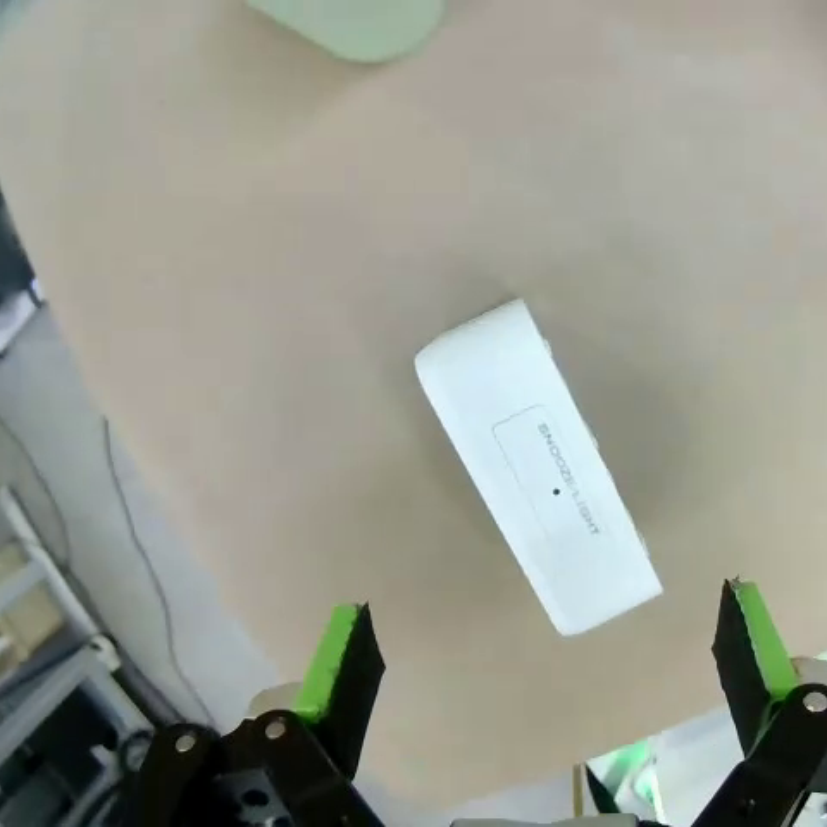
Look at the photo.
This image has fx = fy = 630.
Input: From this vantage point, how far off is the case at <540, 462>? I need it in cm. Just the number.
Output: 23.1
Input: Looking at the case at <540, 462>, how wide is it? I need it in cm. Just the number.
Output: 4.8
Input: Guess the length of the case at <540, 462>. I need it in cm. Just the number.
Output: 13.2
